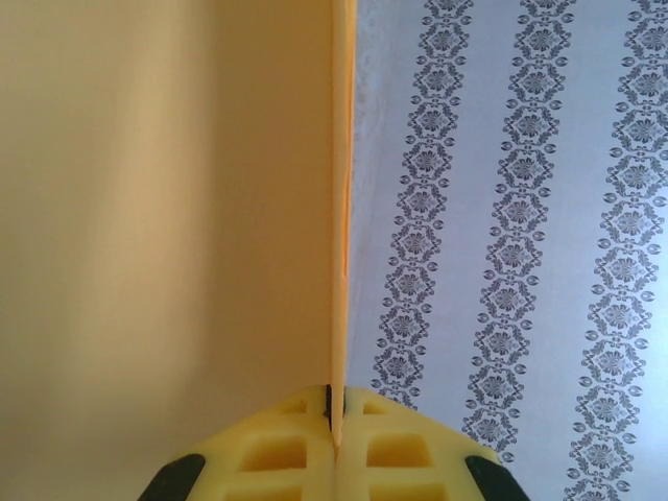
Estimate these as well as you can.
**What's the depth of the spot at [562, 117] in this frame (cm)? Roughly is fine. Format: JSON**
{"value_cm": 55}

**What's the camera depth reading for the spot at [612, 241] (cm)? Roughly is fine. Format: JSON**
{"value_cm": 52}

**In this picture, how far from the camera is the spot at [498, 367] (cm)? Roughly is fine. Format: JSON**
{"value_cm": 55}

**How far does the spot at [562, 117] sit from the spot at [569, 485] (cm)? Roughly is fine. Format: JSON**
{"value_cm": 48}

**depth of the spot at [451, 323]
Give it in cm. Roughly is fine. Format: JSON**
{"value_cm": 57}

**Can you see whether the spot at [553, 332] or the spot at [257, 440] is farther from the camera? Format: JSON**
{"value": "spot at [553, 332]"}

